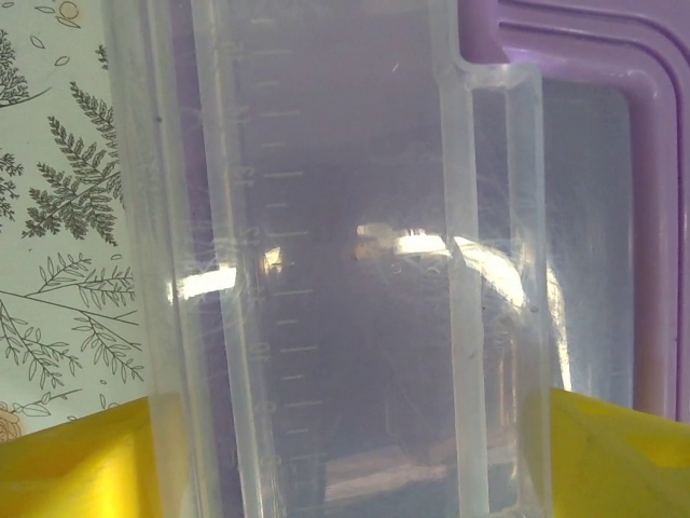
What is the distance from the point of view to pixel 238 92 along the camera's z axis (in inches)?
7.44

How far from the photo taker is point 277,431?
19.6 centimetres

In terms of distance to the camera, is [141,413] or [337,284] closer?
[141,413]

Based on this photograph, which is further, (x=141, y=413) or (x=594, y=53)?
(x=594, y=53)

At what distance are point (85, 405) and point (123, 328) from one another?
41 millimetres

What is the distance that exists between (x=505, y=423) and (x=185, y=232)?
18.2 centimetres

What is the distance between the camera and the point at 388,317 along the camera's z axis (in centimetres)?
19.7

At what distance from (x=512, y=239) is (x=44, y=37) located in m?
0.230

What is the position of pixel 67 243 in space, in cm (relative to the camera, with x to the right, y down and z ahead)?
(-12.8, -0.7, 18.9)

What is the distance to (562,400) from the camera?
0.268ft

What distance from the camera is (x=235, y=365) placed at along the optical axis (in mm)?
195

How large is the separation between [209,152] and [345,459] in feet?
0.509

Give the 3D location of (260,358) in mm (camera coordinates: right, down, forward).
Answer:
(-41, 46, 195)

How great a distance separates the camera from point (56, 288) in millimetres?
190

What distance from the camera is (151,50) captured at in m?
0.184

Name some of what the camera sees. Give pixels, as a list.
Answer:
- clear lid (323,270)

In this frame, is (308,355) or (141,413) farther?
(308,355)

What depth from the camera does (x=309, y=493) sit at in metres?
0.196
